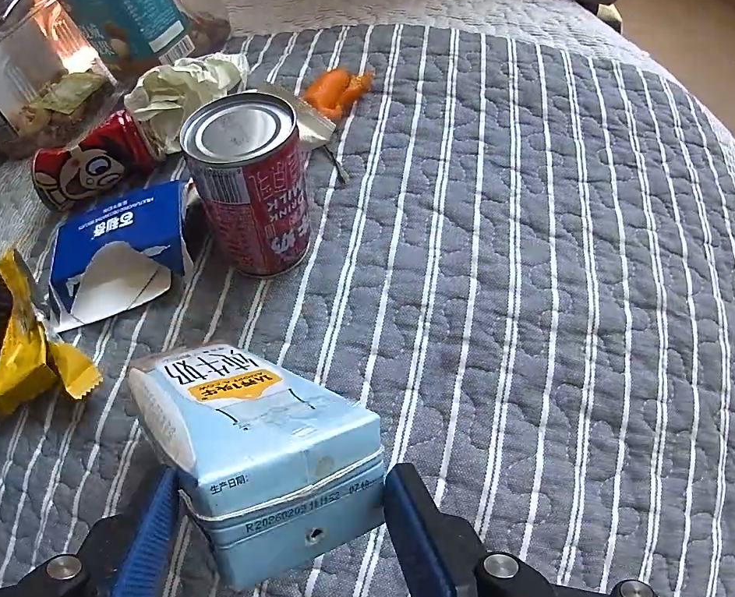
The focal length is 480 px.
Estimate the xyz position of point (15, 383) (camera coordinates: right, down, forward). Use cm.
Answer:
(-19.2, 4.3, 20.9)

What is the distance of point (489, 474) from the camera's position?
0.195m

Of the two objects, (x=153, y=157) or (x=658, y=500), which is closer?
(x=658, y=500)

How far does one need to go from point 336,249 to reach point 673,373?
19.3cm

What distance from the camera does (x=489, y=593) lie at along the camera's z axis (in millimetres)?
68

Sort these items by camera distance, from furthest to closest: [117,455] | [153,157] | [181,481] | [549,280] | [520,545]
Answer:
[153,157] > [549,280] > [117,455] > [520,545] > [181,481]

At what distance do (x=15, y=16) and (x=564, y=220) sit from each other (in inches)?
16.50

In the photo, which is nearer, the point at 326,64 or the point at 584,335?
the point at 584,335

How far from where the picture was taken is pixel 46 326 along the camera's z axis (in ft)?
0.739

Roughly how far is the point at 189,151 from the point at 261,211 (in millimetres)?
42

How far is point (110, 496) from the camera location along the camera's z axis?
198 mm

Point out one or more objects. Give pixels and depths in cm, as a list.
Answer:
- striped cloth [553,273]: 23.9 cm
- yellow wrapper [30,351]: 21.7 cm
- pale blue carton [259,448]: 10.2 cm

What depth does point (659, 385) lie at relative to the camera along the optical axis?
0.208 meters

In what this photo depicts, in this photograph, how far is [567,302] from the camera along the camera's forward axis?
23.0 cm

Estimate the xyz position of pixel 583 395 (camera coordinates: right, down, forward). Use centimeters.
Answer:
(10.5, 4.3, 21.0)

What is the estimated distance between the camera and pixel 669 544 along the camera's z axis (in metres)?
0.170

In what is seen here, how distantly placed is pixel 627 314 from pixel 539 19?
27.1 centimetres

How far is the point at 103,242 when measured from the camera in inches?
9.75
